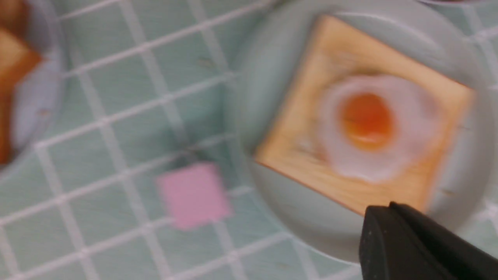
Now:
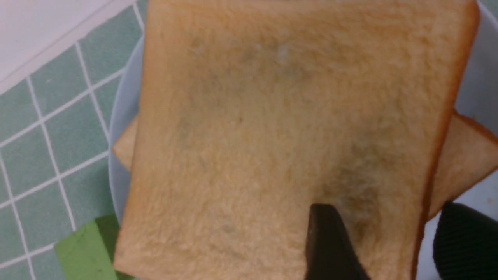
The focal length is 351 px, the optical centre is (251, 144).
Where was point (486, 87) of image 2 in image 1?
[68, 35]
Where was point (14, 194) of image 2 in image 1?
out of view
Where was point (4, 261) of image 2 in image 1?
out of view
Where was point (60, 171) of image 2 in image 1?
out of view
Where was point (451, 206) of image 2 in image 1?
on the gripper
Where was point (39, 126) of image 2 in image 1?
out of view
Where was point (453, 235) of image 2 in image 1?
on the gripper
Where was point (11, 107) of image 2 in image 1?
out of view
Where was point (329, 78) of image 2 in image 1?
out of view
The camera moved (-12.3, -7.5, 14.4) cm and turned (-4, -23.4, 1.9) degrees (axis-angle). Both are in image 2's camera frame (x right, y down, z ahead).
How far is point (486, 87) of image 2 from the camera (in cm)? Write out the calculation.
In image 1: (68, 35)
Lens distortion: small
Corrected for the turn = (68, 35) rotated by (4, 23.4, -1.9) degrees = (220, 25)
Parallax in x = 220 - 486 = -266 px
Pixels from centre = 220 - 251 = -31 px
Depth = (focal length · move right - pixels from centre · move ahead) / parallax = (351 · (-12.3) - (-31) · 14.4) / (-266) = (-4317.3 - (-446.4)) / (-266) = -3870.9 / (-266) = 14.6 cm
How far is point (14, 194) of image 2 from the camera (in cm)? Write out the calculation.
In image 1: out of view, so can't triangulate
Estimated depth ≈ 25.7 cm
